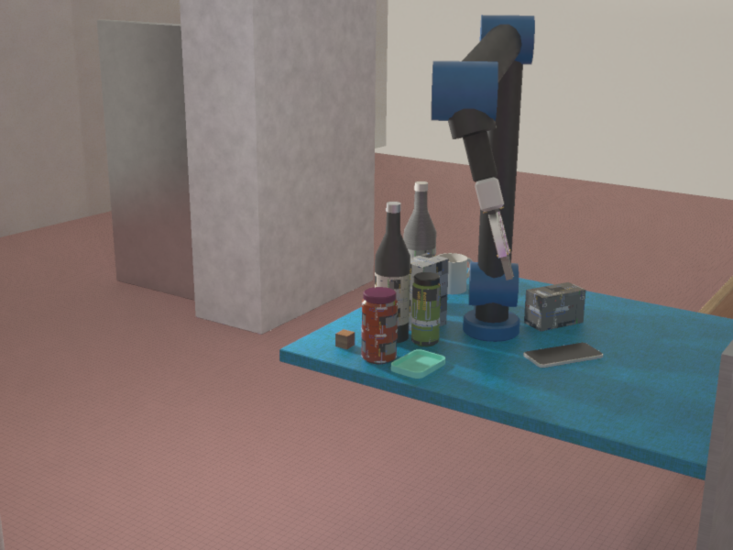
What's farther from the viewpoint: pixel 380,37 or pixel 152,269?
pixel 380,37
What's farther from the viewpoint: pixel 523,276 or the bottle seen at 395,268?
pixel 523,276
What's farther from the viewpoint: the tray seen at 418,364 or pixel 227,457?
pixel 227,457
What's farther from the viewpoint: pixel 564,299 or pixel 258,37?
pixel 258,37
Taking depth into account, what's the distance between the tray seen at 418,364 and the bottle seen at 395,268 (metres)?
0.21 metres
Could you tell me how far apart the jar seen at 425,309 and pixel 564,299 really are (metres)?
0.35 metres
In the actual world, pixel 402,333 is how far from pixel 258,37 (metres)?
1.80 metres
